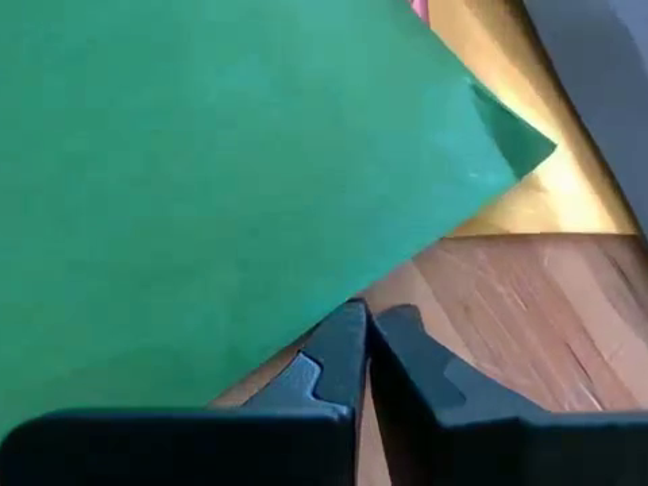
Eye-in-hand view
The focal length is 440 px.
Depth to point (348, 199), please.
11.7 cm
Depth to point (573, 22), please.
11.7 cm
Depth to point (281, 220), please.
11.7 cm
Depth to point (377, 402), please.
8.9 cm
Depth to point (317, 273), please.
11.6 cm
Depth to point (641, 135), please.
11.2 cm
